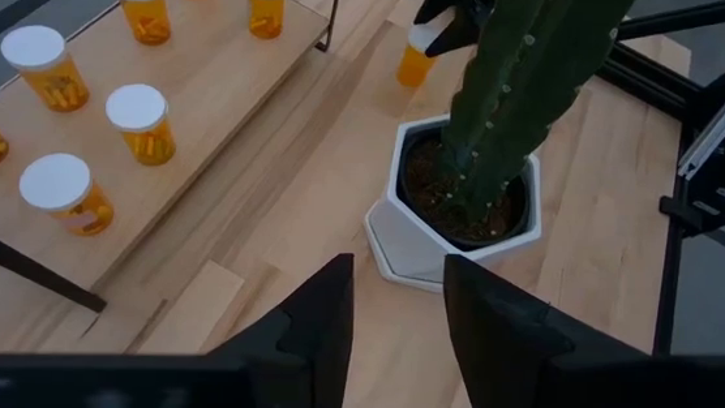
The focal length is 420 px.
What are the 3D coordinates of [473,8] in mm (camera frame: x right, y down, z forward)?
(116, -204, 437)

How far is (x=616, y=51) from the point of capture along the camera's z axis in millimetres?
666

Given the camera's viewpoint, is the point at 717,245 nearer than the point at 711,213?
No

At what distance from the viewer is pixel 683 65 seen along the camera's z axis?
0.716 m

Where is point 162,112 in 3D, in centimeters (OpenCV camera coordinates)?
(-16.5, -7.5, 34.8)

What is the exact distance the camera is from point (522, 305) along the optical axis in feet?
0.249

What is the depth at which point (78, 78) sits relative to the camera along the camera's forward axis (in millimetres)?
394

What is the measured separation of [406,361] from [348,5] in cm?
48.7

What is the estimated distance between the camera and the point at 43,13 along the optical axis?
1529 mm

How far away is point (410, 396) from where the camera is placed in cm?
39.8

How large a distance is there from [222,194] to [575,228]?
0.424 meters

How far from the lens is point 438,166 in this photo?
0.345 metres

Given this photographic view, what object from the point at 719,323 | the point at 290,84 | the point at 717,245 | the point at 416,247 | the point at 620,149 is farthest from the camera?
the point at 717,245

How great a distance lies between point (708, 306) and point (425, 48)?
172.1 centimetres

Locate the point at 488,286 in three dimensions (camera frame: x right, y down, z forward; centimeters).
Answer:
(2.5, 1.7, 8.5)

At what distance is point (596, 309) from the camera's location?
48.2 centimetres

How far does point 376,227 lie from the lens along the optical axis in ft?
1.379

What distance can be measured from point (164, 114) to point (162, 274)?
0.495 ft

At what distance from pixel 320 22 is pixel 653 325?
0.539 metres

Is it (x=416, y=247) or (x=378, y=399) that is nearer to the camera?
(x=416, y=247)

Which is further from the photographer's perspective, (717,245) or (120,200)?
(717,245)

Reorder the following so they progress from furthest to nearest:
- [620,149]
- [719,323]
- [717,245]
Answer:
1. [717,245]
2. [719,323]
3. [620,149]

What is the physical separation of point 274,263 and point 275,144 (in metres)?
0.142
